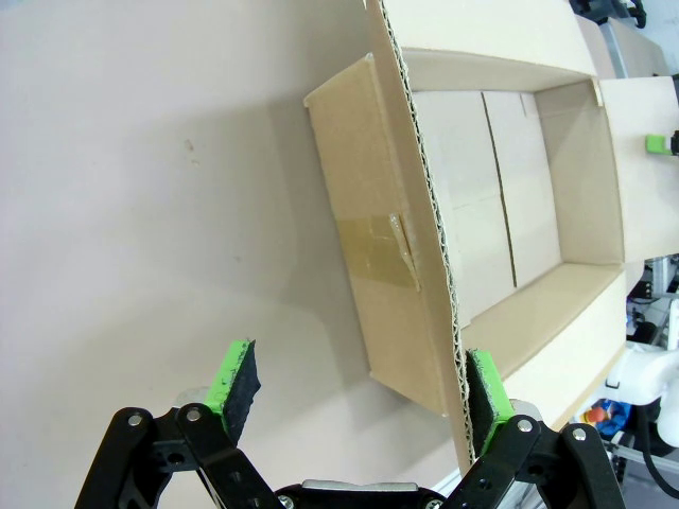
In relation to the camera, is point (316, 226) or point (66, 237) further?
point (316, 226)

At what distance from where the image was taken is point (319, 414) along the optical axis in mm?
313

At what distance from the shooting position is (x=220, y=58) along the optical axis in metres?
0.267

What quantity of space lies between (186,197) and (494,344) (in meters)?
0.284

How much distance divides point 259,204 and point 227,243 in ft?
0.131

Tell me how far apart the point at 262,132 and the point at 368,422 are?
10.70 inches

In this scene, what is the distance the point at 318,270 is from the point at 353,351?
0.078m

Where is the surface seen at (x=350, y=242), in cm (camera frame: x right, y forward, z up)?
(0.3, 30.3, 2.6)

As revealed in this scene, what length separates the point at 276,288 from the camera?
295 millimetres

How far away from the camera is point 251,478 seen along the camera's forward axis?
2.90 inches

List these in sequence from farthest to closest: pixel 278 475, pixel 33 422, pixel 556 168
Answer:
pixel 556 168 > pixel 278 475 > pixel 33 422

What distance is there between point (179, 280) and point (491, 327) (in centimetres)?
28.3

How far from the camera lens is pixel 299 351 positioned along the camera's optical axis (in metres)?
0.305

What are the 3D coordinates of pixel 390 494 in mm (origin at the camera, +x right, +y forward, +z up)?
(10, 77, -50)

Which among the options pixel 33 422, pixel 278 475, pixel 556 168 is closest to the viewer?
pixel 33 422

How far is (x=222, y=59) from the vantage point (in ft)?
0.880

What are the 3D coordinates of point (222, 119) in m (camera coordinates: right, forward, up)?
(-0.097, 0.271, 0.121)

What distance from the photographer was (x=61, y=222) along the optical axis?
213 millimetres

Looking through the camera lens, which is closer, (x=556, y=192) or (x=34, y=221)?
(x=34, y=221)

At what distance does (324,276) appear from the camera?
31.6 cm

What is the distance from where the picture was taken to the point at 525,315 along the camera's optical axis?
0.356 meters

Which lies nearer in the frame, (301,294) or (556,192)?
(301,294)

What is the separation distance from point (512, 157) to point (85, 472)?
52.6 cm
